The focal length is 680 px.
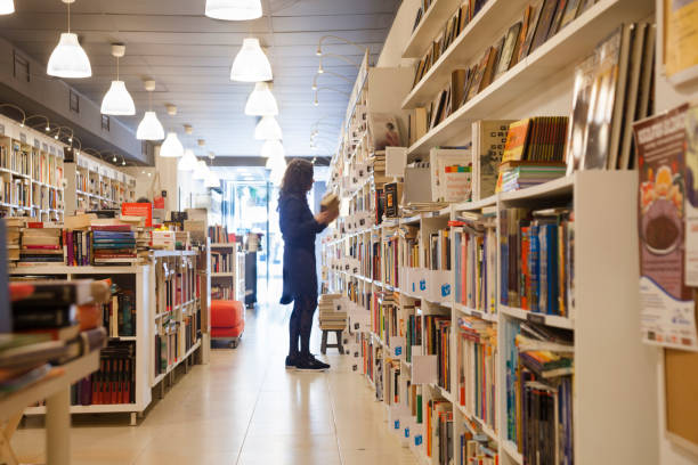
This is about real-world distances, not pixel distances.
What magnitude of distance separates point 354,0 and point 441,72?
288 centimetres

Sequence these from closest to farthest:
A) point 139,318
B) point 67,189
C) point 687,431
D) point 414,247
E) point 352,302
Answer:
point 687,431
point 414,247
point 139,318
point 352,302
point 67,189

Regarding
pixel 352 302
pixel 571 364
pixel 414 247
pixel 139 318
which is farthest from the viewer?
pixel 352 302

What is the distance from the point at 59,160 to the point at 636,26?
10.3 metres

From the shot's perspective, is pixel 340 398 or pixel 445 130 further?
pixel 340 398

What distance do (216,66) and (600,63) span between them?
7.25 m

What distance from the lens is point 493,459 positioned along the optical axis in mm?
2250

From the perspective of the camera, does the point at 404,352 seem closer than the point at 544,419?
No

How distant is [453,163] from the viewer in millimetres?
3307

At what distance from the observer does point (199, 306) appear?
6594 millimetres

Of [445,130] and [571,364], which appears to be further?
[445,130]

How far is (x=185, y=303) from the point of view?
5832 mm

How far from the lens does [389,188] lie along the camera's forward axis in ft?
13.9

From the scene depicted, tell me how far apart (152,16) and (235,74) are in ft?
7.49

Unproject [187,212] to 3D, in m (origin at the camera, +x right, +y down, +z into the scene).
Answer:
(-1.90, -0.24, 7.98)

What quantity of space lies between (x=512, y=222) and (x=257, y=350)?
5690 mm

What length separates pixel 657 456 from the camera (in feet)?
5.17

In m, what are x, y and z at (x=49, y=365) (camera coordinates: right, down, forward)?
(-0.55, 0.24, 1.24)

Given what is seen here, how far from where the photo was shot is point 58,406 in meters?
1.73

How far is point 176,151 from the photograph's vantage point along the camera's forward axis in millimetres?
8648

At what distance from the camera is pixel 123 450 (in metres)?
3.67

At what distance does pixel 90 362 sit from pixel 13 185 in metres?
7.94

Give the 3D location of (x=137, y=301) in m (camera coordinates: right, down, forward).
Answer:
(-1.33, 0.43, 4.24)
